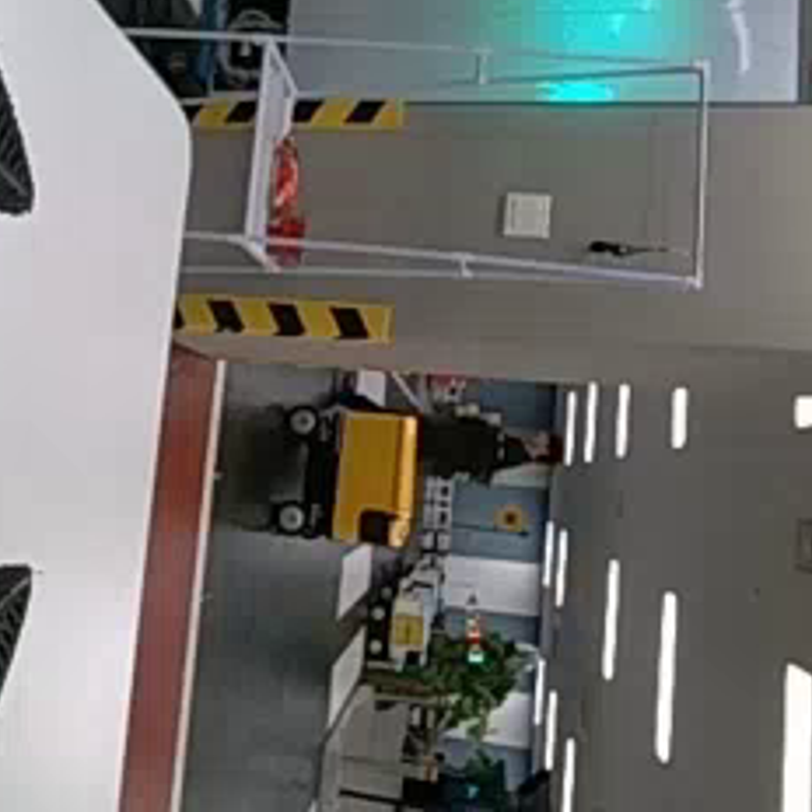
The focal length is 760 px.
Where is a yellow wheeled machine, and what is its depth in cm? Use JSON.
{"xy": [358, 505], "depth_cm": 416.2}
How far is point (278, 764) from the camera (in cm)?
472.4
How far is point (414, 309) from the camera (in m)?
2.172
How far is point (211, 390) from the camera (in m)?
3.123
